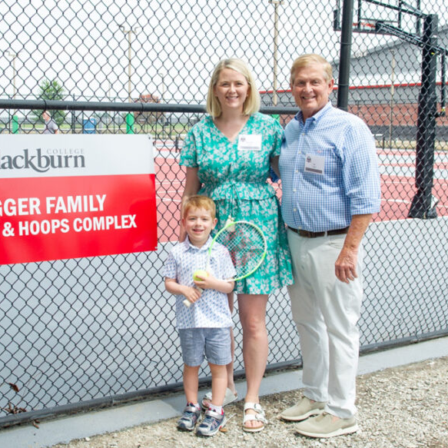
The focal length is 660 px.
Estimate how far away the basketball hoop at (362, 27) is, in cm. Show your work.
Edge pixels: (352, 26), (375, 28)
Actual size: about 33.9 cm
Size in pixels = sqrt((375 - 352)^2 + (28 - 26)^2) = 23 px
Depth = focal length * actual size / size in pixels = 660 * 33.9 / 23 = 972.8 cm
